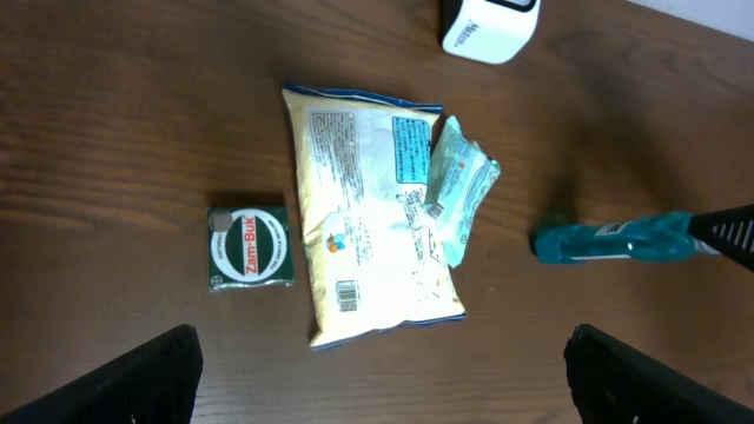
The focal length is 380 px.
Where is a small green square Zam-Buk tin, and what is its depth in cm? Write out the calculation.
Position in the image: (250, 230)
Edges: (209, 249), (290, 247)
Apparent span = √((290 - 209)² + (249 - 247)²) = 81 px
Actual span ≈ 5.9 cm
Distance = focal length · actual span / apparent span = 380 · 5.9 / 81 = 27.7 cm
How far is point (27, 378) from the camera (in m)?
0.254
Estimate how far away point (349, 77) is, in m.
0.374
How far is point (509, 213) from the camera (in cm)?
41.3
